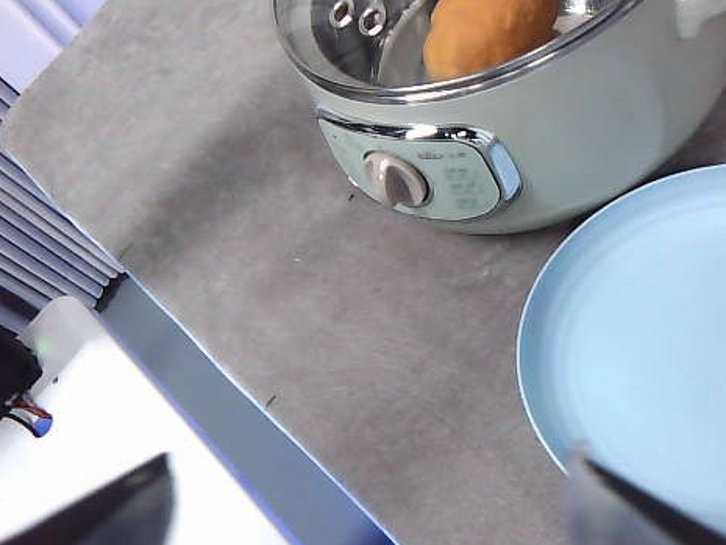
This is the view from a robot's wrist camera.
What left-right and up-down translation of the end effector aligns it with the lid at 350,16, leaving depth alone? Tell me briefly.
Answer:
0.5in to the left and 3.8in up, roughly.
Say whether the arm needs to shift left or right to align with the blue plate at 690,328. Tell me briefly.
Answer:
Right for the blue plate.
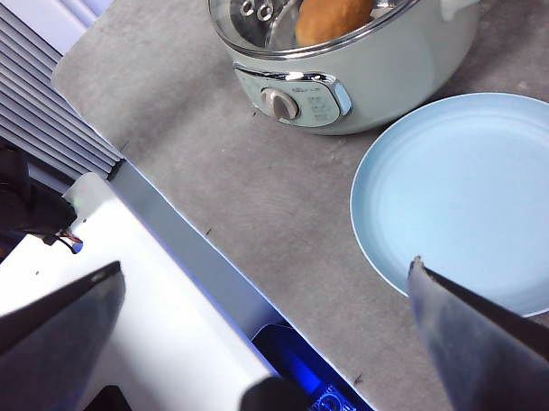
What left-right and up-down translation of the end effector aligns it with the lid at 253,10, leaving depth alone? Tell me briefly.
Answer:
0.5in to the left and 3.8in up, roughly.
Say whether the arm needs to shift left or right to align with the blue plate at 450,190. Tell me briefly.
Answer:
Right for the blue plate.
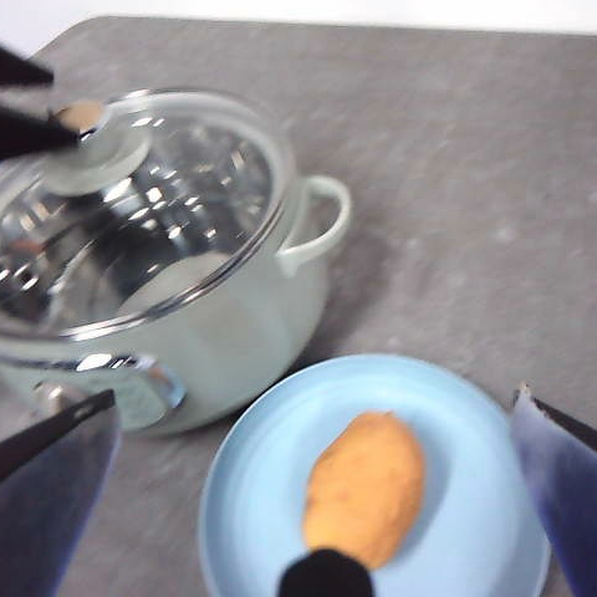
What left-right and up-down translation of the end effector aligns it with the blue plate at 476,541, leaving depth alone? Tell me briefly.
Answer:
3.6in to the right and 6.9in down, roughly.
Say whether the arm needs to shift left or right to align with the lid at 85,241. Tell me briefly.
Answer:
Left for the lid at 85,241.
